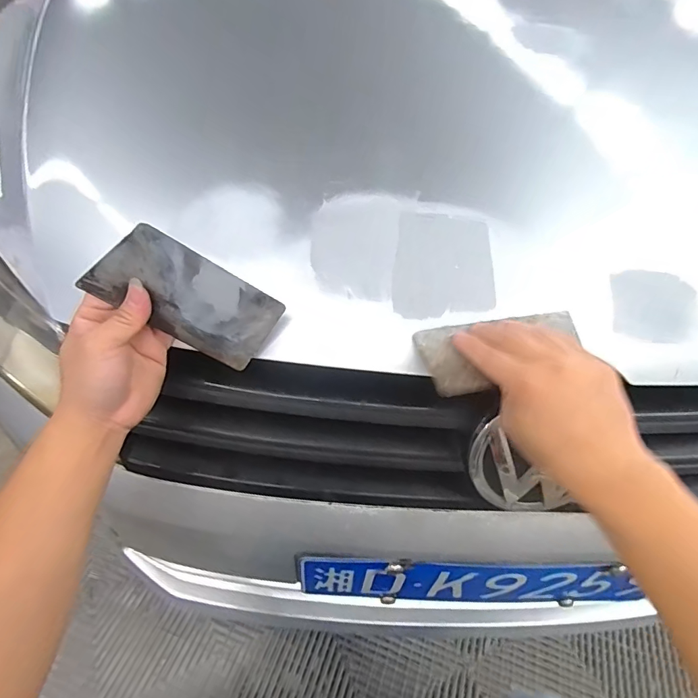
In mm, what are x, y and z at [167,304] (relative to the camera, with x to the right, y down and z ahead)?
(-136, -33, 325)

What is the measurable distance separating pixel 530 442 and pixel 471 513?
18.7 centimetres

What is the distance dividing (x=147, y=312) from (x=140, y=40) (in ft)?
1.27

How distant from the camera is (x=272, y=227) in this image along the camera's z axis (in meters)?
0.37

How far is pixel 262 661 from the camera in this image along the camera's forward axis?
78.6 centimetres

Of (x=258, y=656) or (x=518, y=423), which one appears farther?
(x=258, y=656)

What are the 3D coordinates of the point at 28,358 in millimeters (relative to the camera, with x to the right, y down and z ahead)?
(-397, 11, 537)

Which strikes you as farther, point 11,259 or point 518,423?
point 11,259

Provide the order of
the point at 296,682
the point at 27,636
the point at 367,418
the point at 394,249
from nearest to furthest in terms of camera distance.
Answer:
the point at 27,636
the point at 394,249
the point at 367,418
the point at 296,682

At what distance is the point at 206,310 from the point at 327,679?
2.520 ft

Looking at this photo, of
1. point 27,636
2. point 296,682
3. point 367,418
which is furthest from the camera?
point 296,682

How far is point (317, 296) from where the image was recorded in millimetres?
361

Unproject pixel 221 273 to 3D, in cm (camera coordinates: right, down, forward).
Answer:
(-9.1, -5.4, 30.9)

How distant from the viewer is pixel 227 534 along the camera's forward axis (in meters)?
0.66

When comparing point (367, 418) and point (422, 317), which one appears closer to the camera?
point (422, 317)

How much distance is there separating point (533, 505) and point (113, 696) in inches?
31.58

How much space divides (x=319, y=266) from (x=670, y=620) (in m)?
0.32

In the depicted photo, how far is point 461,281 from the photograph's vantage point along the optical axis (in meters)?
0.37

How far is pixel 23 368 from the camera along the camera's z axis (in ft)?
1.70

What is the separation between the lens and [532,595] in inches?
20.59

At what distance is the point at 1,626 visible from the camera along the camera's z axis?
25.2 centimetres

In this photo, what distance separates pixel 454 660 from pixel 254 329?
80.7cm

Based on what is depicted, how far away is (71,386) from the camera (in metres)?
0.30
